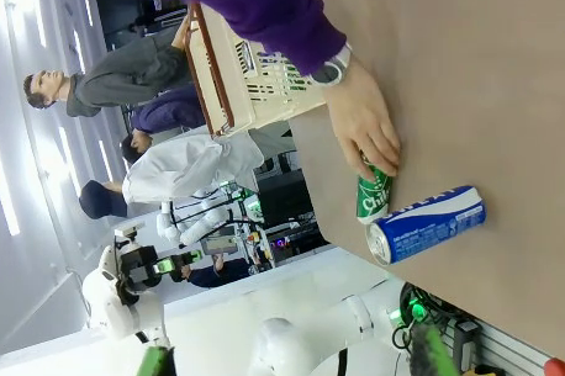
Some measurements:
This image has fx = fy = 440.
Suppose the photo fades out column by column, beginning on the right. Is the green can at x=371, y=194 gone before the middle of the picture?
Yes.
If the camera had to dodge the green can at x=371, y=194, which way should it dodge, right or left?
Left.
